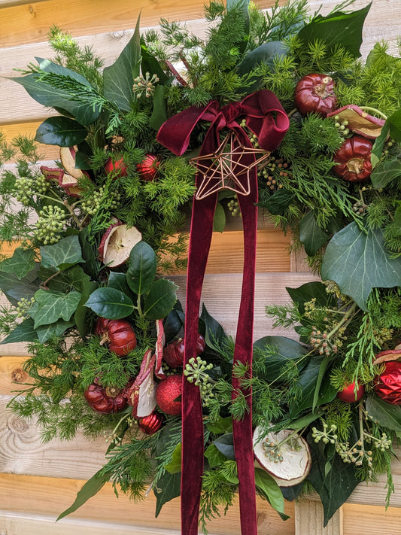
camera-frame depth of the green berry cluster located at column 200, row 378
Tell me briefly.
About 30.4 inches from the camera.
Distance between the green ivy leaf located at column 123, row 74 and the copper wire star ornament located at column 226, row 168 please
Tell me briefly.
It comes to 6.6 inches.
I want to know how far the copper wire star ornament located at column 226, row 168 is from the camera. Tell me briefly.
30.4 inches.
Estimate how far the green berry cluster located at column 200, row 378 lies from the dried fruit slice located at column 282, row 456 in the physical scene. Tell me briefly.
About 4.8 inches, straight-line.
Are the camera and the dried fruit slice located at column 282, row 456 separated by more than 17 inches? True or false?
true
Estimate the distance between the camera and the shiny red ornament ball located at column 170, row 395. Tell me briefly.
Its depth is about 31.0 inches.
